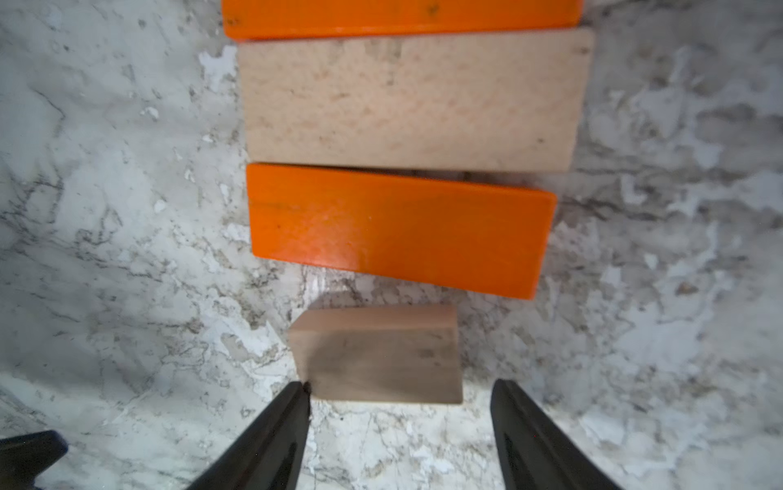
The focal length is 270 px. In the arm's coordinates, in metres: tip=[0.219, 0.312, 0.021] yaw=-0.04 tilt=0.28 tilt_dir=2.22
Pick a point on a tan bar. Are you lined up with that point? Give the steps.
Tan bar: pixel (411, 101)
Where the gripper would land: (395, 400)
Offset right in the picture ~ 0.004 m
Offset up in the picture ~ 0.088 m
Picture right, in the arm's axes = (cos(yaw), sin(yaw)) = (cos(-0.04), sin(-0.04)) = (0.999, -0.040)
Picture up, in the arm's axes = (-sin(yaw), cos(yaw)) = (0.040, 0.999)
Move = offset right * picture right + offset up * picture up = 0.004 * (0.999, -0.040) + 0.088 * (0.040, 0.999) = (0.008, 0.088) m
New position = tip + move = (0.219, 0.312) + (0.008, 0.088) = (0.227, 0.400) m
Distance to move = sqrt(0.008**2 + 0.088**2) = 0.088 m
Lined up (within 0.02 m)? 0.088 >= 0.02, so no
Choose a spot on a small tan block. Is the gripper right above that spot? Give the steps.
Small tan block: pixel (377, 351)
Where the gripper would land: (395, 400)
Offset right in the picture ~ -0.006 m
Offset up in the picture ~ 0.018 m
Picture right, in the arm's axes = (cos(yaw), sin(yaw)) = (cos(-0.04), sin(-0.04)) = (0.999, -0.040)
Picture up, in the arm's axes = (-sin(yaw), cos(yaw)) = (0.040, 0.999)
Move = offset right * picture right + offset up * picture up = -0.006 * (0.999, -0.040) + 0.018 * (0.040, 0.999) = (-0.005, 0.018) m
New position = tip + move = (0.219, 0.312) + (-0.005, 0.018) = (0.214, 0.330) m
Distance to move = sqrt((-0.005)**2 + 0.018**2) = 0.019 m
Lined up (within 0.02 m)? 0.019 < 0.02, so yes
